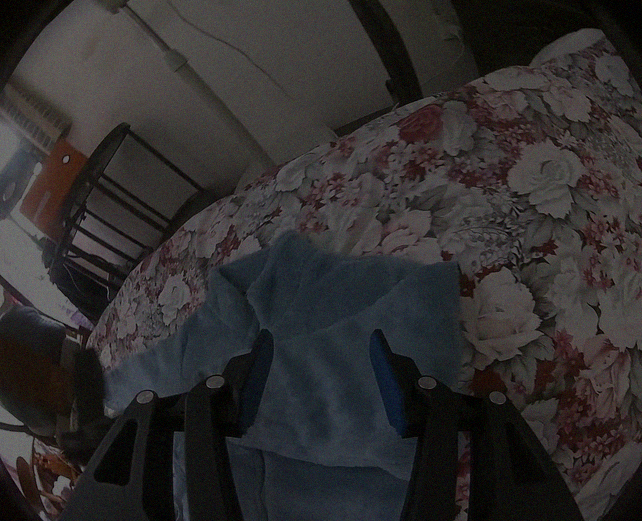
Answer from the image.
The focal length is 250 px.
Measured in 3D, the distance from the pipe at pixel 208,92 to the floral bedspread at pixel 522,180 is 54.9 cm.
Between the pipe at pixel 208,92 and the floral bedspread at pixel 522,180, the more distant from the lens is the pipe.
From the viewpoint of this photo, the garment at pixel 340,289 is 22.0 cm away.
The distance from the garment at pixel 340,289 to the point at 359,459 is 14.4 cm.
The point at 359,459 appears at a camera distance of 13.8 cm.
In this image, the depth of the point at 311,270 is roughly 23.9 cm.
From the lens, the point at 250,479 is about 18.7 cm away.
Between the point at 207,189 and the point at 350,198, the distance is 68.6 cm.
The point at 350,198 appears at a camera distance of 25.0 cm.
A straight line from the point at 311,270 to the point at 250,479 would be 23.9 cm long.
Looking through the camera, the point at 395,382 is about 7.9 cm away.
